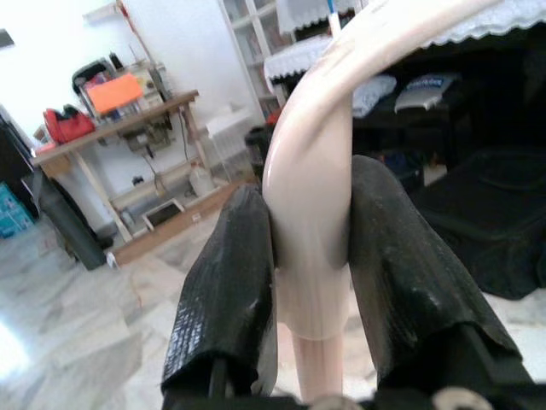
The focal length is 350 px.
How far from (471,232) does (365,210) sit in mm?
999

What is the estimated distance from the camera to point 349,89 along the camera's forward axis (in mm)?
69

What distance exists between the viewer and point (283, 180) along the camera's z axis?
0.07 metres

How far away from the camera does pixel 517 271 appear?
3.023 feet

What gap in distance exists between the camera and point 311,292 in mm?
94

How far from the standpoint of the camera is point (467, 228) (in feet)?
3.06

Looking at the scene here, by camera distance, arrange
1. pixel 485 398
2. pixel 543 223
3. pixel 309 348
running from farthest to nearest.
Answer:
pixel 543 223 > pixel 309 348 > pixel 485 398

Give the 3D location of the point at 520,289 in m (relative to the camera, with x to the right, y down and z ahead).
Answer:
(0.682, 0.242, 0.946)

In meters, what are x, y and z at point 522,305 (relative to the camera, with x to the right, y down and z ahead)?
(0.682, 0.285, 0.941)

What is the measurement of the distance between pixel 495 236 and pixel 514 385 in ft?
3.16

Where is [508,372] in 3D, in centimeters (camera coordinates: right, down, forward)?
(5.2, 3.8, 7.6)

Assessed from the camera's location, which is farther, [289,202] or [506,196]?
[506,196]

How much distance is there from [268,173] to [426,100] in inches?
52.64

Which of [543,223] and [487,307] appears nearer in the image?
[487,307]

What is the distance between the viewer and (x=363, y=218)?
0.07 meters

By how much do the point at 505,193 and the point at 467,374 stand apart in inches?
43.86

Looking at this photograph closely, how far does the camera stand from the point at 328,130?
0.231ft

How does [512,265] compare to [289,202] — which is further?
[512,265]

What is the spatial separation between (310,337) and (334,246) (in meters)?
0.05

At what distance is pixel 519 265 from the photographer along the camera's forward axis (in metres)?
0.91

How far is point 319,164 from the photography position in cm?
7.2

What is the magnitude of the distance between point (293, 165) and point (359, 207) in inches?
0.68

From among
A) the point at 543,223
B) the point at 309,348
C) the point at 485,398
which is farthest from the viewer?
the point at 543,223
